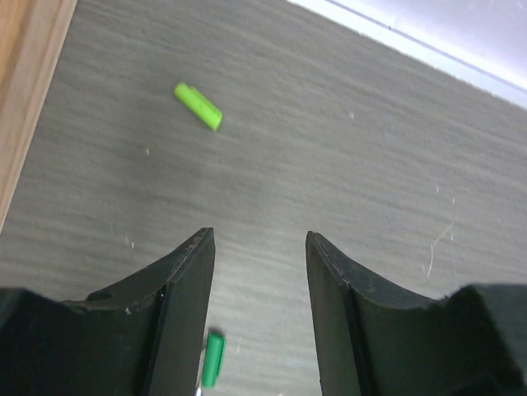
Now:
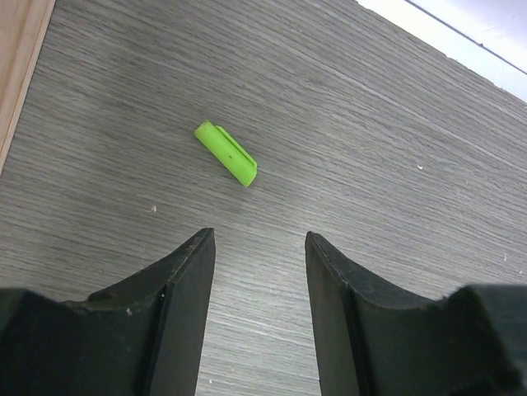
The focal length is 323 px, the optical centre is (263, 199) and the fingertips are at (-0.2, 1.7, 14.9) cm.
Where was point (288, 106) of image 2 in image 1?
[242, 73]
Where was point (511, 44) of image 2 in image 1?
[410, 24]
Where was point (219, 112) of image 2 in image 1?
[191, 78]
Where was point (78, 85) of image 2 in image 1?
[90, 64]
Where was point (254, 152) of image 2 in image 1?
[219, 106]
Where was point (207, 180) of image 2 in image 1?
[186, 127]
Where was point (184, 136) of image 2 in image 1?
[167, 95]
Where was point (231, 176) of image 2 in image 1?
[203, 125]
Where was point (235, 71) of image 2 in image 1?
[201, 50]
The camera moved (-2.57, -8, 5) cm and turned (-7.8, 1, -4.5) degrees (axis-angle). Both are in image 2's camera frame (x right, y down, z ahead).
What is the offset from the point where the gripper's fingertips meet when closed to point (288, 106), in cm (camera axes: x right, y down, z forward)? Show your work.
Match in image 1: (242, 73)
Lens distortion: small
Without the rotation = (242, 73) rotated by (7.8, -1, 4.5) degrees = (247, 17)
Disparity in y = 17 − 106 = -89 px
Pixels from centre = 17 − 199 = -182 px
Depth = (focal length × move down − pixels from centre × move ahead) ÷ disparity = (323 × (-8) − (-182) × 5) ÷ (-89) = (-2584 − (-910)) ÷ (-89) = -1674 ÷ (-89) = 18.8 cm
Right of the camera = (x − centre x) × depth ÷ focal length = (288 − 263) × 18.8 ÷ 323 = 1.5 cm
Down from the camera = (y − centre y) × depth ÷ focal length = (106 − 199) × 18.8 ÷ 323 = -5.4 cm
Offset = (right, down, depth) − fingertips = (1.5, -5.4, 18.8) − (-0.2, 1.7, 14.9) = (1.7, -7.1, 3.9) cm
Would closing now pinch that exact spot? no
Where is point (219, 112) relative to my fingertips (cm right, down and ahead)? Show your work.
Match in image 1: (191, 78)
Lens distortion: small
Without the rotation = (191, 78) rotated by (7.8, -1, 4.5) degrees = (192, 18)
Disparity in y = 18 − 112 = -94 px
Pixels from centre = 18 − 199 = -181 px
Depth = (focal length × move down − pixels from centre × move ahead) ÷ disparity = (323 × (-8) − (-181) × 5) ÷ (-94) = (-2584 − (-905)) ÷ (-94) = -1679 ÷ (-94) = 17.9 cm
Right of the camera = (x − centre x) × depth ÷ focal length = (219 − 263) × 17.9 ÷ 323 = -2.4 cm
Down from the camera = (y − centre y) × depth ÷ focal length = (112 − 199) × 17.9 ÷ 323 = -4.8 cm
Offset = (right, down, depth) − fingertips = (-2.4, -4.8, 17.9) − (-0.2, 1.7, 14.9) = (-2.2, -6.5, 3.0) cm
Would closing now pinch that exact spot? no
